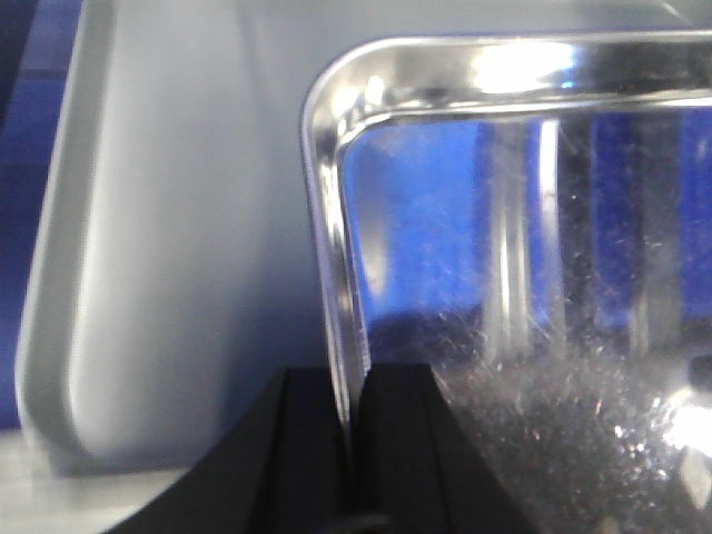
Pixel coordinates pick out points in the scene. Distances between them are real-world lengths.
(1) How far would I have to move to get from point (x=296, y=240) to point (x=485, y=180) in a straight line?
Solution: 0.080 meters.
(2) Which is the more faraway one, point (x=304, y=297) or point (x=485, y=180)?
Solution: Point (x=304, y=297).
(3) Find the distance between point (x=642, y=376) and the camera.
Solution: 0.155 meters.
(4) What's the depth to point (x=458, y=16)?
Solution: 0.291 meters.
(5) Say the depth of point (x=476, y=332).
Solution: 0.158 meters.
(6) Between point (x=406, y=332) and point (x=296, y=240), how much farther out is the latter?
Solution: 0.067 meters.
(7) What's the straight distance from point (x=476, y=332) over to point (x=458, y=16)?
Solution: 0.198 meters.
